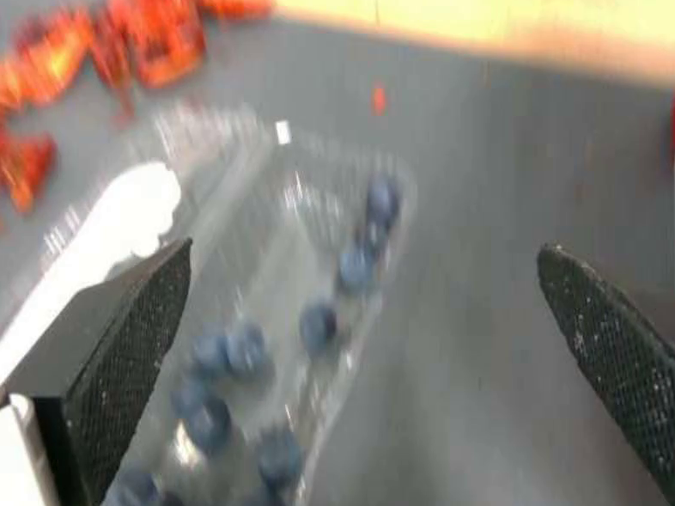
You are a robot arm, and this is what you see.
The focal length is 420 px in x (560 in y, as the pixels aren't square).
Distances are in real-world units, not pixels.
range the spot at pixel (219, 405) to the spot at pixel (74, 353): 131 mm
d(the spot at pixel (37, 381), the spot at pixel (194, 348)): 151 mm
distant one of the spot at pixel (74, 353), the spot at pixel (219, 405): the spot at pixel (219, 405)
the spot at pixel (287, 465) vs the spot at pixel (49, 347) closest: the spot at pixel (49, 347)
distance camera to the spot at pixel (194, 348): 217 mm
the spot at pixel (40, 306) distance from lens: 231 mm
